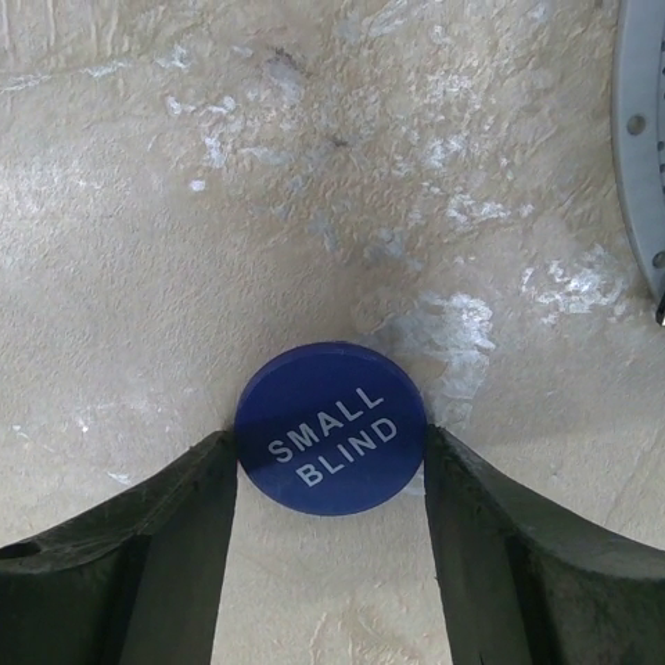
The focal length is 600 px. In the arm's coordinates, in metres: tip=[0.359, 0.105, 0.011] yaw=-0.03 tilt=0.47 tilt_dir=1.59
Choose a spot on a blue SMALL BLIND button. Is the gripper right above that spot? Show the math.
Blue SMALL BLIND button: pixel (330, 427)
Spot straight below the gripper: (327, 447)
Error right in the image ~ 0.001 m
Error up in the image ~ 0.008 m
Image right, in the arm's axes = (cos(yaw), sin(yaw)) = (cos(-0.03), sin(-0.03)) = (1.000, -0.030)
Image up, in the arm's axes = (-sin(yaw), cos(yaw)) = (0.030, 1.000)
Move = error right * image right + error up * image up = 0.001 * (1.000, -0.030) + 0.008 * (0.030, 1.000) = (0.001, 0.008) m
New position = tip + move = (0.359, 0.105) + (0.001, 0.008) = (0.360, 0.113) m
Length of the move = sqrt(0.001**2 + 0.008**2) = 0.008 m
Lined up (within 0.02 m)? 0.008 < 0.02, so yes
